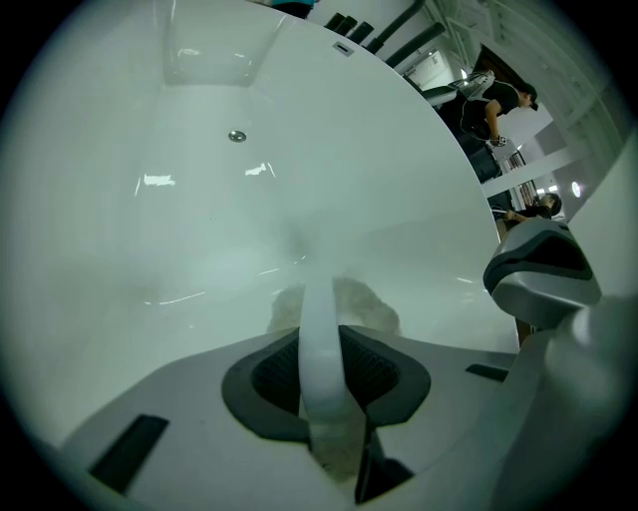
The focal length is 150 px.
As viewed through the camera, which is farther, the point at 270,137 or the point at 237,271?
the point at 270,137

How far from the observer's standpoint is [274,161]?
0.46m

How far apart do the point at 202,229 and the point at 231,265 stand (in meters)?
0.12

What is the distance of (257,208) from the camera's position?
40.9cm

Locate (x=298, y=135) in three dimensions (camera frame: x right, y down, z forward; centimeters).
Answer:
(-6.6, -38.8, 40.9)

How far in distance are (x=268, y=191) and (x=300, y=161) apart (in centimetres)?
13.7

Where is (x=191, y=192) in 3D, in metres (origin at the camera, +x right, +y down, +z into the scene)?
(-0.345, -0.173, 0.321)

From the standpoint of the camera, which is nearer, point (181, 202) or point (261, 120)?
point (181, 202)

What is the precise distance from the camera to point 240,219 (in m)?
0.38

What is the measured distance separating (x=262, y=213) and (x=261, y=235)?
69 millimetres

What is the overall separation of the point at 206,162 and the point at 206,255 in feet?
0.97

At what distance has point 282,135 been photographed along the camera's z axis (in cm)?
44.5

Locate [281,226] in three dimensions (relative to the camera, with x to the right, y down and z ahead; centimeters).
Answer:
(-10.7, -8.4, 42.1)

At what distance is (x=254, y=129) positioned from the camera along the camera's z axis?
1.542 ft

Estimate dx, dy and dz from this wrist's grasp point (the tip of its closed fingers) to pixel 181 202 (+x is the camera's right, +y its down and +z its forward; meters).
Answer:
(-0.366, -0.193, 0.193)

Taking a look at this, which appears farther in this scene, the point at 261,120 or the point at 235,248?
the point at 261,120

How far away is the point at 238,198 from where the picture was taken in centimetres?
38.9

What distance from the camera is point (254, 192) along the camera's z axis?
0.42 meters

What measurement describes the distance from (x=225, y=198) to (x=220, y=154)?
0.18 meters

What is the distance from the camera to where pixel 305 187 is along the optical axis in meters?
0.43

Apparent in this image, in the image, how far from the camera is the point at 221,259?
33.4 cm

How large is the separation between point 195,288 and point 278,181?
38.9 cm

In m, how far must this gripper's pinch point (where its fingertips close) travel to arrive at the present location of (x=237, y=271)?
0.32
